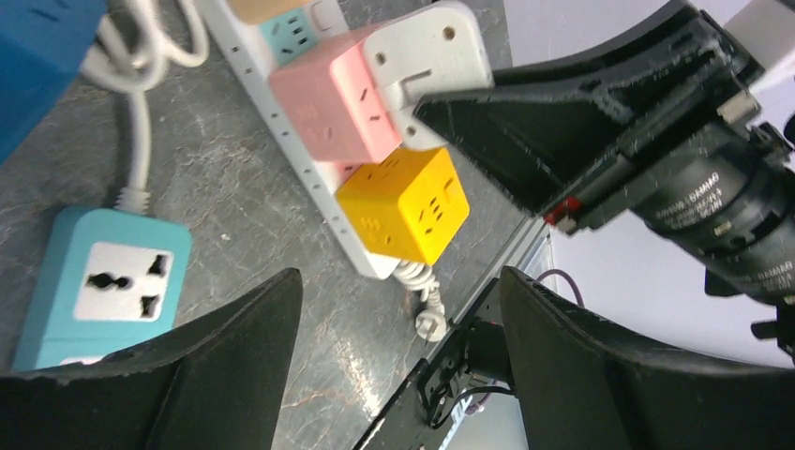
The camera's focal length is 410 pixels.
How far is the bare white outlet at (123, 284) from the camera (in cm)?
18.3
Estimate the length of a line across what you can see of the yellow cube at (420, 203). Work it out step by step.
True size ≈ 7.6 cm
Edge pixels: (358, 233), (460, 184)
Size in the image = √((460 - 358)² + (233 - 184)²) = 113 px
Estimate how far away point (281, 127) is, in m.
0.248
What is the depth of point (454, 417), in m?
0.486
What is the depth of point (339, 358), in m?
0.332
